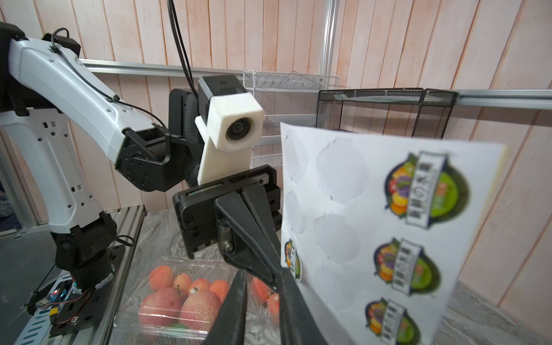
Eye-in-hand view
what in-plane offset gets the end effector aligned with the curled white sticker sheet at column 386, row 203 in the wrist cam view
Answer: Adjust 37 mm to the right and 52 mm up.
